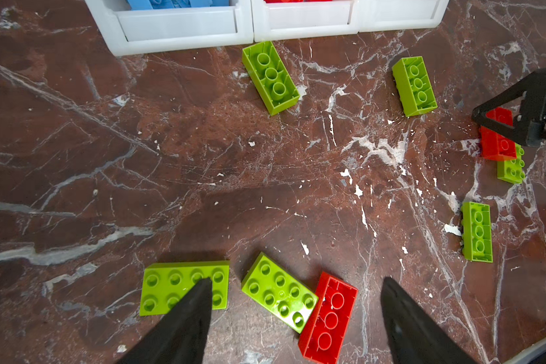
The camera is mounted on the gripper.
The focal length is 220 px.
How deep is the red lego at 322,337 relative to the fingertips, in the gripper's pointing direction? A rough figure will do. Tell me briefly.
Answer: Looks like 5cm.
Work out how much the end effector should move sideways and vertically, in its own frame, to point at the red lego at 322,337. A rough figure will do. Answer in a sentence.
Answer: Go 2cm right and 13cm down.
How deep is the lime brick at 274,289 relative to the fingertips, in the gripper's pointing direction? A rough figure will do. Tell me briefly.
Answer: Looks like 7cm.
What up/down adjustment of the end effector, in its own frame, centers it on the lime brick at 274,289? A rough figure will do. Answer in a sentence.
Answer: The gripper should go 9cm down.
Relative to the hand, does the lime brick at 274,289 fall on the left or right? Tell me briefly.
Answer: Left, as far as I can tell.
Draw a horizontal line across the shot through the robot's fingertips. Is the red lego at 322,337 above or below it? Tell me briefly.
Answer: In the shot, the red lego at 322,337 is below the robot's fingertips.
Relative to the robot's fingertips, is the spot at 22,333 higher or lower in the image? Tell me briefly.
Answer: The spot at 22,333 is lower in the image.
